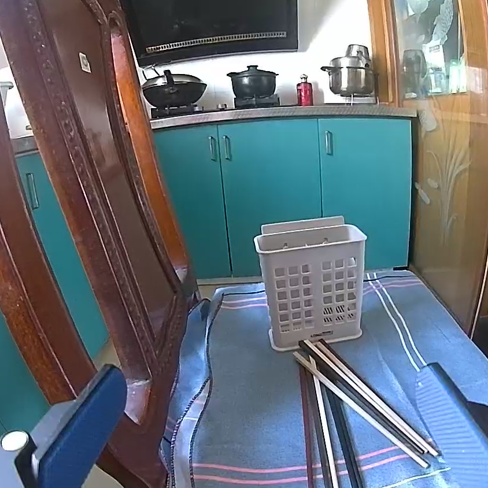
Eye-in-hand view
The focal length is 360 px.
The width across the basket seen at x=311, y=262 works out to 13.9 cm.
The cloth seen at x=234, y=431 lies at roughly 36.4 cm from the camera.
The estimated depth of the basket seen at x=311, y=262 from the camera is 46.3 cm.
